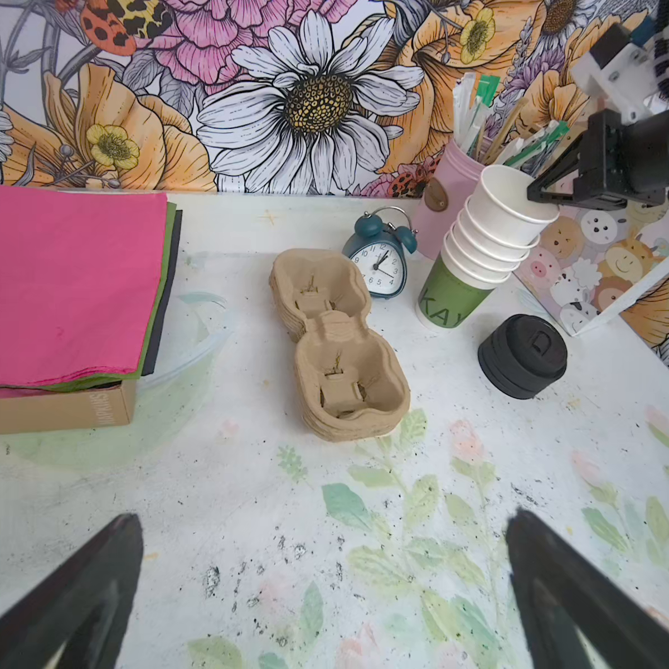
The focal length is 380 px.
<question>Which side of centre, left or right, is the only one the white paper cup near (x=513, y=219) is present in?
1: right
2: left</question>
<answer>1</answer>
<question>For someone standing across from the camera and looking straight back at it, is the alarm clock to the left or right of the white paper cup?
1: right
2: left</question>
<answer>1</answer>
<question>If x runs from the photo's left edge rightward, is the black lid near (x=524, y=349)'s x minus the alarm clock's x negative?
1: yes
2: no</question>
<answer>2</answer>
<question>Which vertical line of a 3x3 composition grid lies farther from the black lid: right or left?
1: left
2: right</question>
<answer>1</answer>
